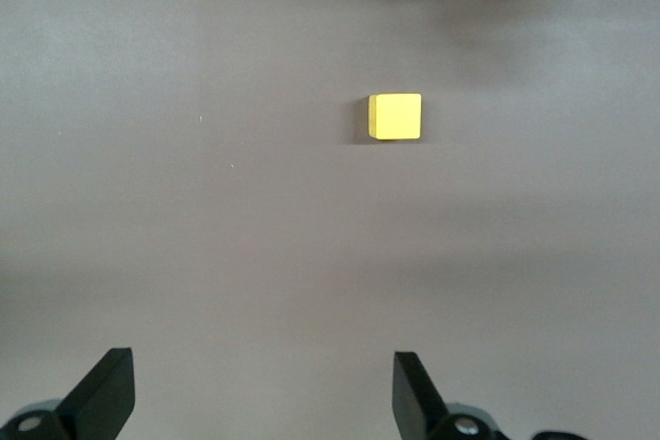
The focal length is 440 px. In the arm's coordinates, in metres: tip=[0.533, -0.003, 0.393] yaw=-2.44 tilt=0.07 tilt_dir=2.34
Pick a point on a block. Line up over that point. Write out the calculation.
Block: pixel (396, 117)
Going straight down, the gripper lands at: (283, 191)
Gap right in the image ~ 0.127 m
Gap up in the image ~ 0.089 m
Image right, in the arm's axes = (cos(yaw), sin(yaw)) = (cos(-2.44), sin(-2.44)) = (-0.764, -0.645)
Image up, in the arm's axes = (-sin(yaw), cos(yaw)) = (0.645, -0.764)
Move = gap right * image right + gap up * image up = 0.127 * (-0.764, -0.645) + 0.089 * (0.645, -0.764) = (-0.040, -0.150) m
New position = tip + move = (0.533, -0.003) + (-0.040, -0.150) = (0.493, -0.153) m
Distance to move = sqrt((-0.040)**2 + (-0.150)**2) = 0.155 m
Lined up before moving (within 0.02 m)? 0.155 >= 0.02, so no
